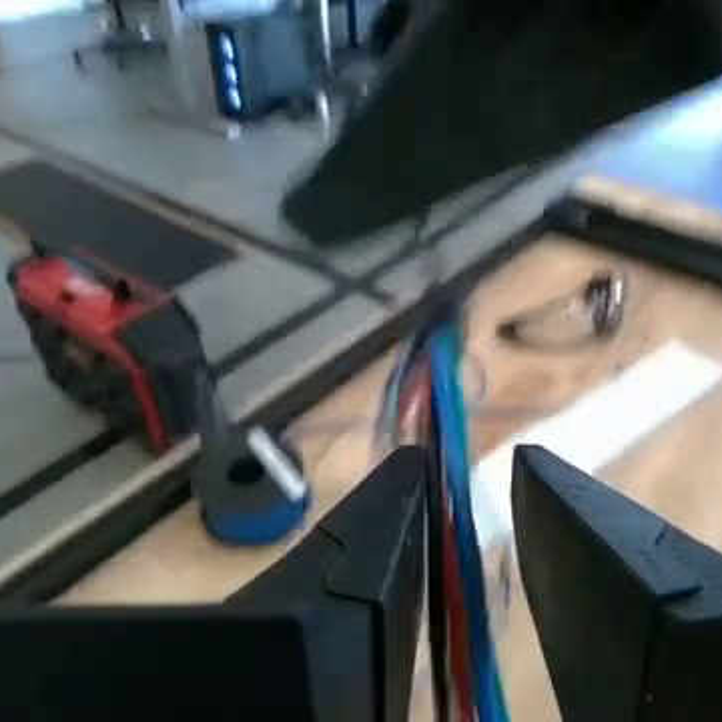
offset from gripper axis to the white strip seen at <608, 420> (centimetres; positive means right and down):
+12.9, +14.7
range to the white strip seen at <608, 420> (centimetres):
48.4
